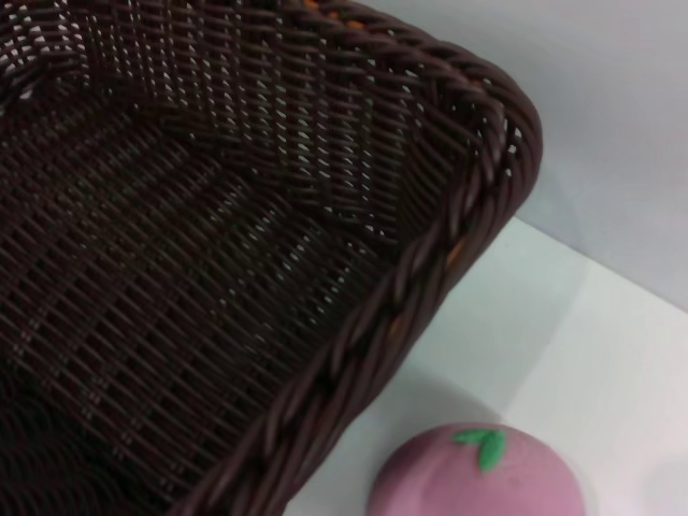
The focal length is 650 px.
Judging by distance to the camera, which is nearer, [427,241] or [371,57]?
[427,241]

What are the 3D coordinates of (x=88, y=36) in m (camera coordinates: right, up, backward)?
(-0.131, 0.111, -0.327)

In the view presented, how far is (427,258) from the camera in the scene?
162mm

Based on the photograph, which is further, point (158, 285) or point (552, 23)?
point (158, 285)

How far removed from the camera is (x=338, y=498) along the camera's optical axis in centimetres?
22.5

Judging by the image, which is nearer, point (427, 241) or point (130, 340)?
point (427, 241)

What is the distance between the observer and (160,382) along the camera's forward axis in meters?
0.247

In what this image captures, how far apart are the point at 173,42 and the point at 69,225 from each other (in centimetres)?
9.2

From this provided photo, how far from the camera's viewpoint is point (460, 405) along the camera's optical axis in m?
0.242

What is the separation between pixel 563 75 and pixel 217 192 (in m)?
0.158

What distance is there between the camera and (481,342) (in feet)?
0.841

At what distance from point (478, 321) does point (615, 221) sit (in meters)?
0.065

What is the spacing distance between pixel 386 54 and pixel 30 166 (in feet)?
0.637

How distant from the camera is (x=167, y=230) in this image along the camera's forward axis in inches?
11.37

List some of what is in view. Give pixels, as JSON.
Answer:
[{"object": "peach", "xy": [479, 485]}]

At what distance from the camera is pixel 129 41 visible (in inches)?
12.07

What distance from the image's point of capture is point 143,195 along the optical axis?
30.0 cm

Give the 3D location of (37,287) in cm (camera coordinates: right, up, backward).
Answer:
(-13.1, -1.2, -27.4)
